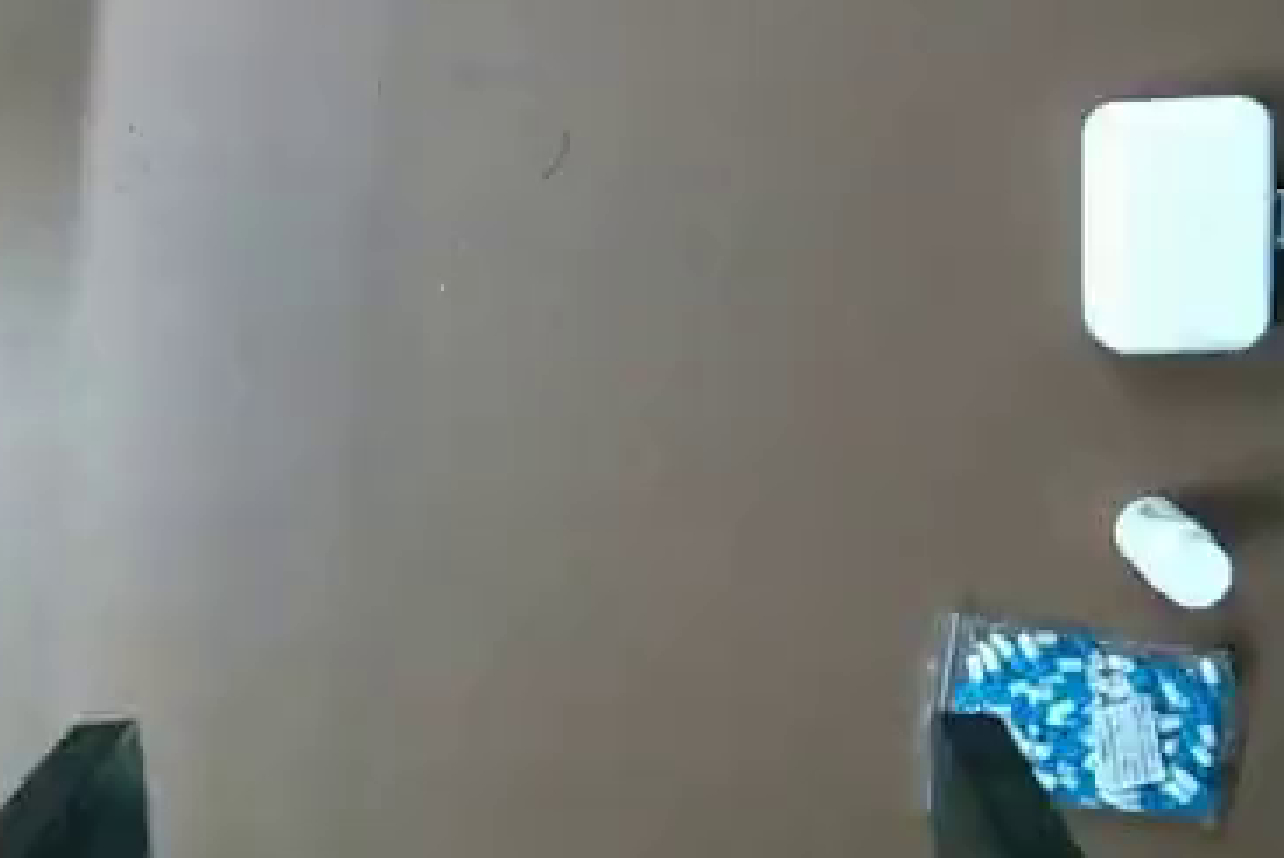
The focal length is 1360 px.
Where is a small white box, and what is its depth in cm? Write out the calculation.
Location: (1184, 194)
Endpoints: (1180, 99), (1180, 351)
Apparent size = 351 - 99 = 252 px
Actual size ≈ 10.7 cm
Depth = focal length * actual size / apparent size = 1360 * 10.7 / 252 = 57.7 cm
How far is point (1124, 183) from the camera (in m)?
0.57
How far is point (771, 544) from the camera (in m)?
0.62
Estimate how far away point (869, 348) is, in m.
0.61
